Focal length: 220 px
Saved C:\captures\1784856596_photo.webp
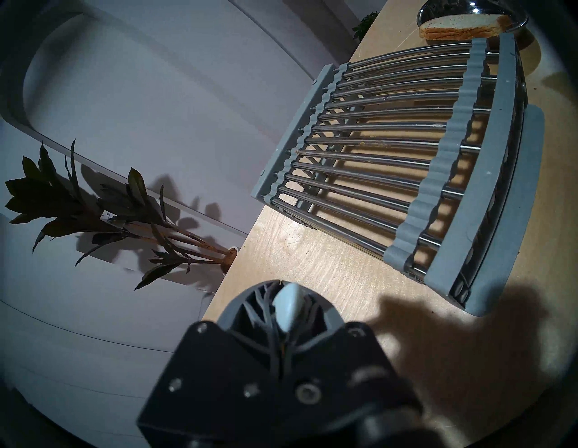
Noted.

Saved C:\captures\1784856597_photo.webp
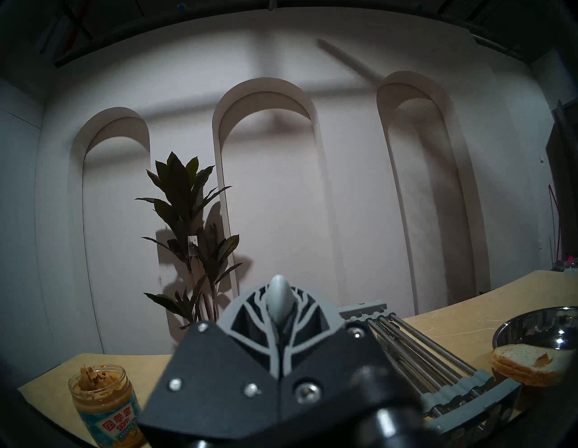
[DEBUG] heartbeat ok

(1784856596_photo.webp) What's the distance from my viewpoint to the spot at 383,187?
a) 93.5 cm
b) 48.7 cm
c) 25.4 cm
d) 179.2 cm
c) 25.4 cm
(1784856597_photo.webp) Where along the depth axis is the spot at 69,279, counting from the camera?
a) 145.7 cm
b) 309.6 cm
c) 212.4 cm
a) 145.7 cm
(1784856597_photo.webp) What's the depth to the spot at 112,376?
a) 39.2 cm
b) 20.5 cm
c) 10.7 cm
b) 20.5 cm
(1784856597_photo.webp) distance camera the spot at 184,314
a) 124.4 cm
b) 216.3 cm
a) 124.4 cm
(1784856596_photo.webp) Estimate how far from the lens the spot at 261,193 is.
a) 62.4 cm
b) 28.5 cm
b) 28.5 cm
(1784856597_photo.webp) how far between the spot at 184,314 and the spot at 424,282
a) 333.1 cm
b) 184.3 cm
b) 184.3 cm
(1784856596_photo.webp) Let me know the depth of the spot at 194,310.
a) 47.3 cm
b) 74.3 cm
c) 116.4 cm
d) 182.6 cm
d) 182.6 cm
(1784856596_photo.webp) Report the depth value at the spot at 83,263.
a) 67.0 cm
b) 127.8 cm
b) 127.8 cm
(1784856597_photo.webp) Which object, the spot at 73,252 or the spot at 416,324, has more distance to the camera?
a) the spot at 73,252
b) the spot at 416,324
a) the spot at 73,252
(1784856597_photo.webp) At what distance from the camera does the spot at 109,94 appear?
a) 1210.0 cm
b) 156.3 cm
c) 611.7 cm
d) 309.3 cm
b) 156.3 cm
